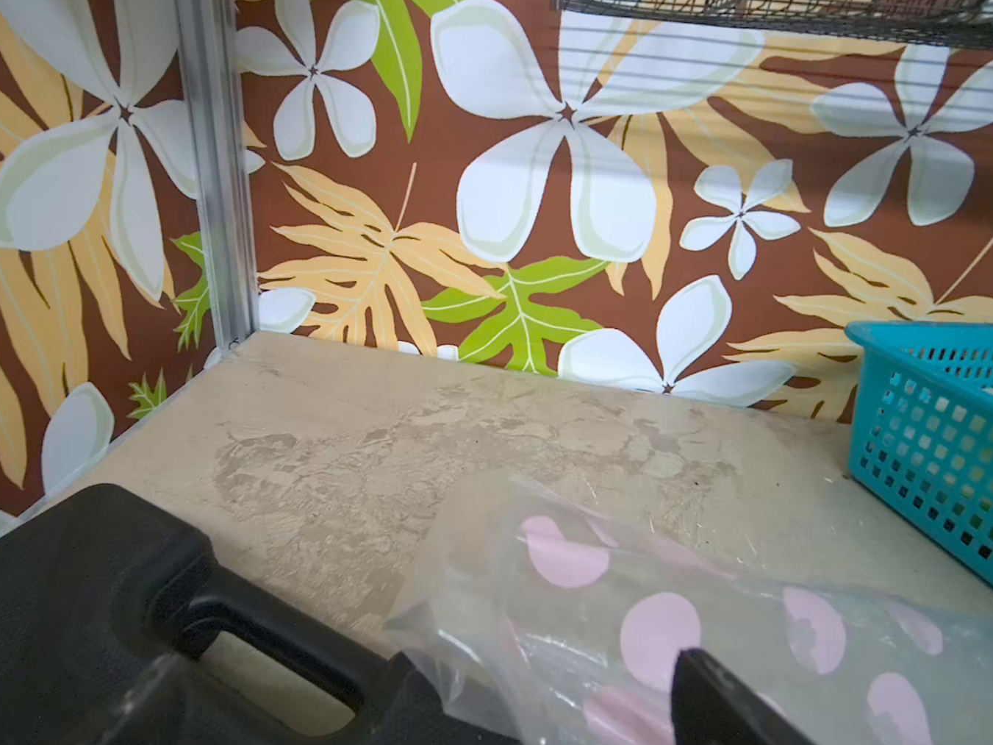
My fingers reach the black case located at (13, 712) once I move 12.0 cm left, 5.0 cm down and 2.6 cm forward.
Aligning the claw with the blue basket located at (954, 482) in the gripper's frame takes 33.2 cm right and 9.8 cm down.
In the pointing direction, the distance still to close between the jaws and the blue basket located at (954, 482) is 19.6 cm.
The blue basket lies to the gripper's right.
